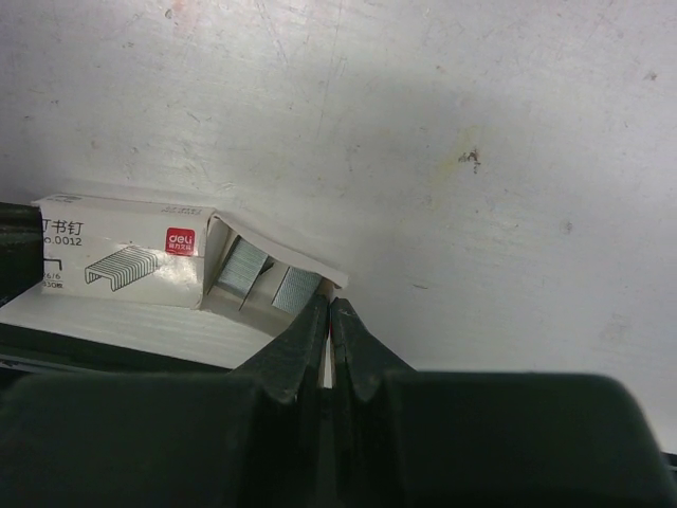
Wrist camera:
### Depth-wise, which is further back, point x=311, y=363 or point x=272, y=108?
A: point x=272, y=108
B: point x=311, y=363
A

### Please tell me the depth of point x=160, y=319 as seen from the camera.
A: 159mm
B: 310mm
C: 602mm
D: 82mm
A

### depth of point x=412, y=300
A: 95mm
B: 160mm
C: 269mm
B

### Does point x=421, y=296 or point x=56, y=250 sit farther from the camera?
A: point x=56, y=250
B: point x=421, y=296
B

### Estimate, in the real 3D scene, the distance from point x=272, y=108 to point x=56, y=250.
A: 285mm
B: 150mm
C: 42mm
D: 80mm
D

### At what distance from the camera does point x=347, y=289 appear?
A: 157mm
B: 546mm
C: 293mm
A

